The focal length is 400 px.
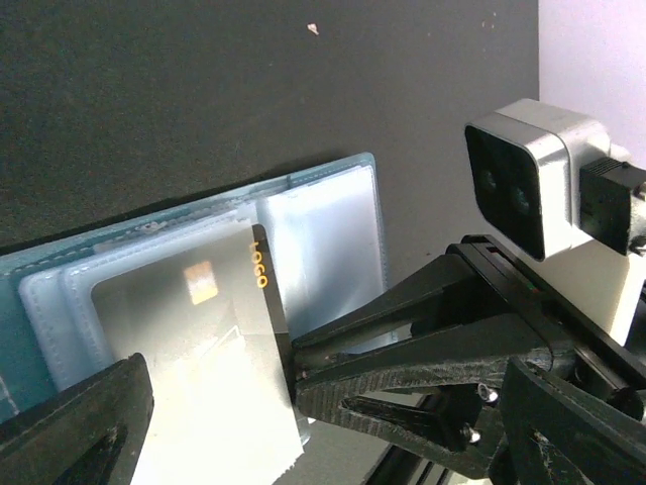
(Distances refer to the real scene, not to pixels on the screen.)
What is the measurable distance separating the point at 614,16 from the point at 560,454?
66.0 centimetres

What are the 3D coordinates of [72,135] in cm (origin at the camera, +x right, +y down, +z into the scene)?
(-6.1, -2.7, 9.5)

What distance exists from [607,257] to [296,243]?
10.2 cm

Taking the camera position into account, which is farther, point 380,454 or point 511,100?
point 511,100

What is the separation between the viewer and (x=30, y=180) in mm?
89

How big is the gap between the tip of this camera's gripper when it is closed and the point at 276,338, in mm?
44

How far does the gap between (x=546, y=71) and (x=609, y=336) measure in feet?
1.939

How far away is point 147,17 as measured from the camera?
10.8cm

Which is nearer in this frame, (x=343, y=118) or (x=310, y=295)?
(x=310, y=295)

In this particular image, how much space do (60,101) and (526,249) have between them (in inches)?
5.53

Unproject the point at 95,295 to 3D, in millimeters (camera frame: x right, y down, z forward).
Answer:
(-52, 11, 89)

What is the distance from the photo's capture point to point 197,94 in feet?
0.400

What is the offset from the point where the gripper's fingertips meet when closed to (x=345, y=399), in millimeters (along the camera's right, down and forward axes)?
(7, 21, 44)

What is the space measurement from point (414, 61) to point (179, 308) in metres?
0.205

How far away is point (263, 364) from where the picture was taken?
13.2 centimetres

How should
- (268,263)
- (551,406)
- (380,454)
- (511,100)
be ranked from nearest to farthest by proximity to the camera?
(551,406), (268,263), (380,454), (511,100)

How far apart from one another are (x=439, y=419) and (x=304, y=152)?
0.118 meters

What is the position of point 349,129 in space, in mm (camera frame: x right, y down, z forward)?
(12, -55, 187)

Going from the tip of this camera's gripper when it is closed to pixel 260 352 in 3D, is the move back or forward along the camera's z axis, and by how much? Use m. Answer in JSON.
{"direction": "forward", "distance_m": 0.035}

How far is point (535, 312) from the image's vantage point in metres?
0.134

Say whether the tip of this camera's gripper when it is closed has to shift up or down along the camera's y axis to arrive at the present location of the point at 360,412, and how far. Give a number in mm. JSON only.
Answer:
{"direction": "down", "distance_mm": 25}

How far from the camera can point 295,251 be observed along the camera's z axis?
145mm

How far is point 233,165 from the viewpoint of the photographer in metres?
0.134

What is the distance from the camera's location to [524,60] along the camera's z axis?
0.463m

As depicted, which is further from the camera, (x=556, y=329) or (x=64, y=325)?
(x=556, y=329)

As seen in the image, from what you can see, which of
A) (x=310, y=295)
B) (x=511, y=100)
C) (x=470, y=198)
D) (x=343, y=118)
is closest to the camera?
(x=310, y=295)

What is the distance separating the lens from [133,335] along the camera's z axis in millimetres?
96
